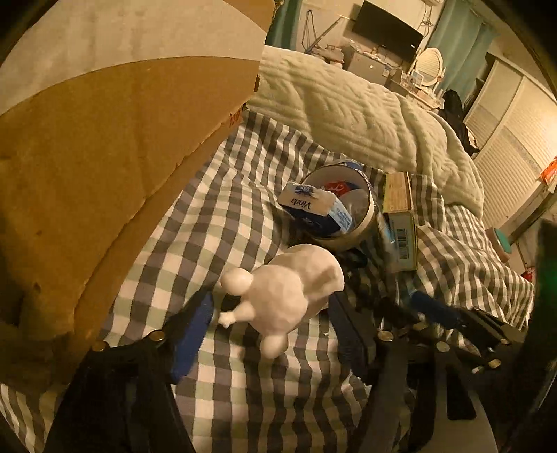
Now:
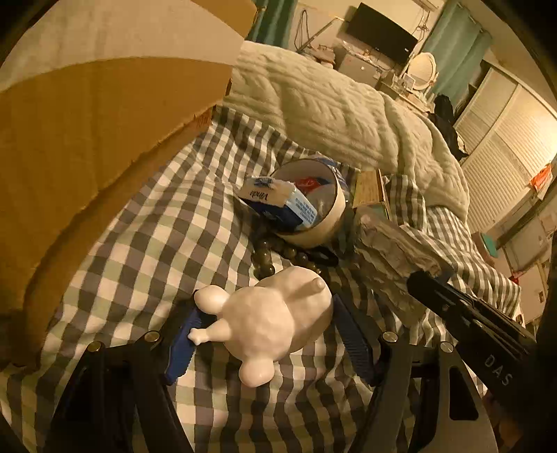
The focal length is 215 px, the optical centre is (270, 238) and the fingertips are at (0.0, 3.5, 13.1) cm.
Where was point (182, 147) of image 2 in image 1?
[215, 152]
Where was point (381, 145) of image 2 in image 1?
[400, 146]
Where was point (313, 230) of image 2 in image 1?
[348, 235]
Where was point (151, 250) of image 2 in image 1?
[202, 260]
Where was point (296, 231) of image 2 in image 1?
[332, 237]
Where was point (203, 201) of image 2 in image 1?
[244, 209]
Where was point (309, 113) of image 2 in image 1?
[333, 117]
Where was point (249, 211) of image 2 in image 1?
[285, 216]
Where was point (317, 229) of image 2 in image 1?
[351, 234]
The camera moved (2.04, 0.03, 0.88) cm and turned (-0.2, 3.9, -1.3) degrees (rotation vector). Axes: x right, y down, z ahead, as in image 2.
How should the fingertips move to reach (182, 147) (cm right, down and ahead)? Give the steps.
In image 1: (215, 152)
Lens distortion: too large to triangulate
Depth by eye ≈ 17.9 cm
Right of the camera ≈ -8.3 cm
Down from the camera ≈ -8.7 cm
Offset = (right, down, depth) - fingertips = (-8.3, -8.7, 17.9) - (0.0, 3.5, 13.1) = (-8.3, -12.2, 4.8) cm
Between the fingers? no
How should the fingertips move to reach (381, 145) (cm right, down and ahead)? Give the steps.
In image 1: (400, 146)
Lens distortion: too large to triangulate
Depth by eye ≈ 26.1 cm
Right of the camera ≈ 16.1 cm
Down from the camera ≈ -13.6 cm
Offset = (right, down, depth) - fingertips = (16.1, -13.6, 26.1) - (0.0, 3.5, 13.1) = (16.1, -17.1, 13.0) cm
Between the fingers? no
